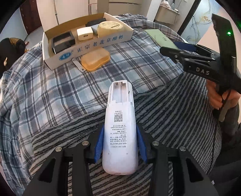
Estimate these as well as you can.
The depth of the white remote near (x=119, y=132) is 10.5 centimetres.
Edge to edge, the white remote near (x=119, y=132) spans 4.0 centimetres.
